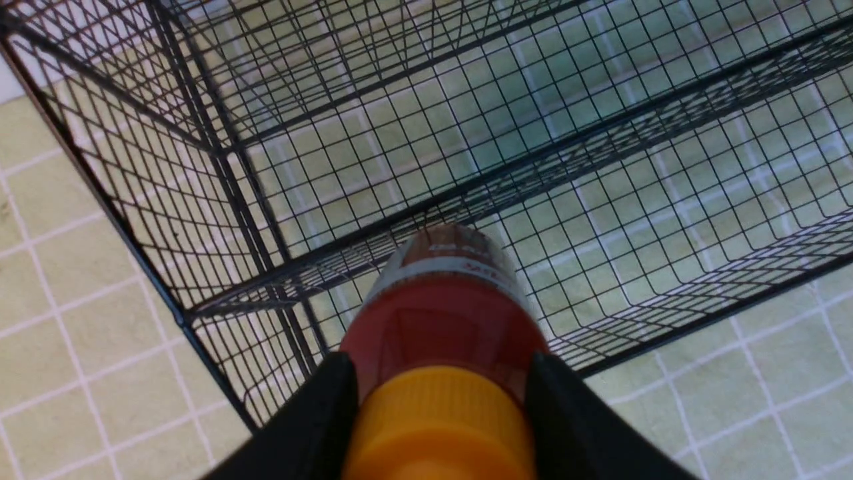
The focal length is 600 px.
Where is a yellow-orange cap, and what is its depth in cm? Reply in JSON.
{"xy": [442, 429], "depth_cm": 8.6}
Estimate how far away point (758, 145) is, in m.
0.35
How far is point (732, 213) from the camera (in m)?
0.35
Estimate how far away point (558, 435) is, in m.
0.09
